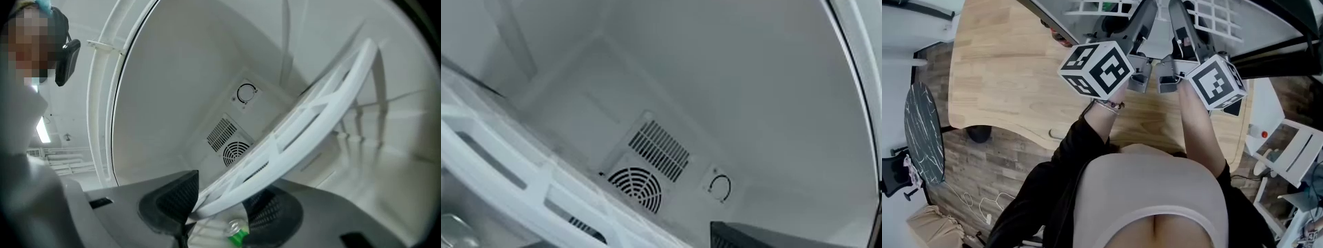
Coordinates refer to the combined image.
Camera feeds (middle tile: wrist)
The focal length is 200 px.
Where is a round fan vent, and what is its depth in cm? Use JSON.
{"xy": [632, 185], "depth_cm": 22.8}
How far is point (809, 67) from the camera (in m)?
0.116
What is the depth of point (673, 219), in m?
0.262
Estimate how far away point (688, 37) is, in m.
0.160
